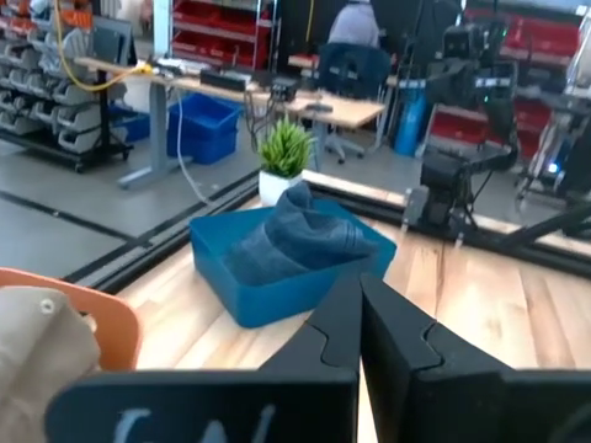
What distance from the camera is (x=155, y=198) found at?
9.263 feet

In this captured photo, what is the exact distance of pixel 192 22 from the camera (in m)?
4.690

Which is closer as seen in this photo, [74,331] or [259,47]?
[74,331]

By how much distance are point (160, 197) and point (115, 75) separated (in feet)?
2.798

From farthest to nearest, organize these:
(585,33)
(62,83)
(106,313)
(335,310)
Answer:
(585,33) > (62,83) > (106,313) > (335,310)

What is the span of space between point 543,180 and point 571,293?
145.06 inches

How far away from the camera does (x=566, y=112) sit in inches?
141.89

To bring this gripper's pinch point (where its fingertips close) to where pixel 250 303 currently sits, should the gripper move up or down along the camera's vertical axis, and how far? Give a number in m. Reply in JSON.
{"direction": "down", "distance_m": 0.074}

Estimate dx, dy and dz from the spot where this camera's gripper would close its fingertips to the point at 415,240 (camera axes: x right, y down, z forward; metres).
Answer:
(0.213, 0.016, 0.643)

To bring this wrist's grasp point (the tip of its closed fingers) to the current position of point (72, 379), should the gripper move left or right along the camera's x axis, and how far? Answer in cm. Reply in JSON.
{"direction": "left", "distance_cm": 15.3}

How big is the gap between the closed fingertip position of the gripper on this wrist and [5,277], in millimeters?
342

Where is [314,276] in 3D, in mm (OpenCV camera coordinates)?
(25, 68, 494)

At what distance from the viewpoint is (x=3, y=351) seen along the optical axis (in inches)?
8.10

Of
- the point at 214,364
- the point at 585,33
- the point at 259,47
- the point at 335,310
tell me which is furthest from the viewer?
the point at 259,47

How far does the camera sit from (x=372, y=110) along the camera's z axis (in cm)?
238.3

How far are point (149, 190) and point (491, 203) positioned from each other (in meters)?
2.764

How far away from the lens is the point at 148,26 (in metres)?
4.532

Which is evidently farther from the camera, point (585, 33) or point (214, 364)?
point (585, 33)

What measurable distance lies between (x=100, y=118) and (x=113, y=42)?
26.64 inches

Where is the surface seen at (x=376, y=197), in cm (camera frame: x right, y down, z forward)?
(18.9, -5.6, 92.0)

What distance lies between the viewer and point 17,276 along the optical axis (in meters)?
0.337

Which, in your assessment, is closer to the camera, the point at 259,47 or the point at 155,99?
the point at 155,99

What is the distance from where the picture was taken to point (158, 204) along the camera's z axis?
2753mm

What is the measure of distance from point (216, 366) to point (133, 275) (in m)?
0.190

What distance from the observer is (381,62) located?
272.6 cm

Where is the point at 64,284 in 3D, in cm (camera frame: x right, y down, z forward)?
(-18.6, 5.1, 33.4)

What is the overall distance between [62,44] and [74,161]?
840mm
